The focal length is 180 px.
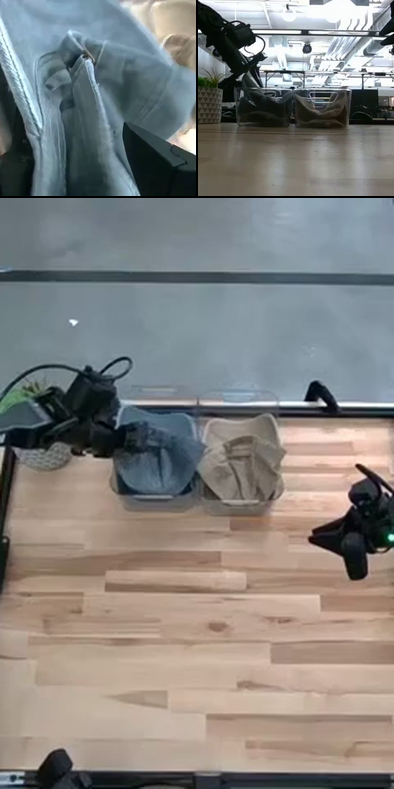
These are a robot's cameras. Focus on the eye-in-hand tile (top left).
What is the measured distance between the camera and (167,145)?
0.076 m

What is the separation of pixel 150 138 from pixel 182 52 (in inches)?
9.62

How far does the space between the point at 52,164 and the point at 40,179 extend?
1.7 cm

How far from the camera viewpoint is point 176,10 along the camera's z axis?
295 millimetres

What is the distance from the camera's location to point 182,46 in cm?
28.2

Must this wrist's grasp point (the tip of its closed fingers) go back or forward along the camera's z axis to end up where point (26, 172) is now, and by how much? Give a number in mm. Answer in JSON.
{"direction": "back", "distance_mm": 59}

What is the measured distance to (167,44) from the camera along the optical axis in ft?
0.925

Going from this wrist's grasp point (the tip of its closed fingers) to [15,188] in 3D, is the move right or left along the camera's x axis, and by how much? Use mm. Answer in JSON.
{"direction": "left", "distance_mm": 21}

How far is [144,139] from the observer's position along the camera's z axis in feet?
0.266

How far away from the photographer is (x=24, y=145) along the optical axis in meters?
0.069

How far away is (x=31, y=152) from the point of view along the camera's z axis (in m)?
0.064

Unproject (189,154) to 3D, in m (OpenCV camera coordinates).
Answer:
(0.034, 0.022, 0.069)

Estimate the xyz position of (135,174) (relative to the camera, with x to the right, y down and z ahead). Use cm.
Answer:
(1.9, 3.8, 8.9)

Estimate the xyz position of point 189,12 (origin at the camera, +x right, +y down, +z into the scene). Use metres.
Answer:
(0.143, -0.134, 0.291)

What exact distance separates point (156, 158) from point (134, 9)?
0.273 metres

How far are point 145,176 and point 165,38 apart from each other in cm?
24.8

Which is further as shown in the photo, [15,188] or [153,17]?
[153,17]

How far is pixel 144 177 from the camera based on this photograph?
8.1cm

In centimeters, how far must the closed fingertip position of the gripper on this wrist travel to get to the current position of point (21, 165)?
6.2

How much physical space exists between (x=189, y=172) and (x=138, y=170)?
1.37 inches

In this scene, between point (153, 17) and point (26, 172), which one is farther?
point (153, 17)

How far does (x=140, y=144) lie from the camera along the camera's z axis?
0.273 ft

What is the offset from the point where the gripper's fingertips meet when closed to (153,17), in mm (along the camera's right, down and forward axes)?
(89, -150, 184)

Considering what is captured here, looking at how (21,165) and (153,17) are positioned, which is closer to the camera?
(21,165)
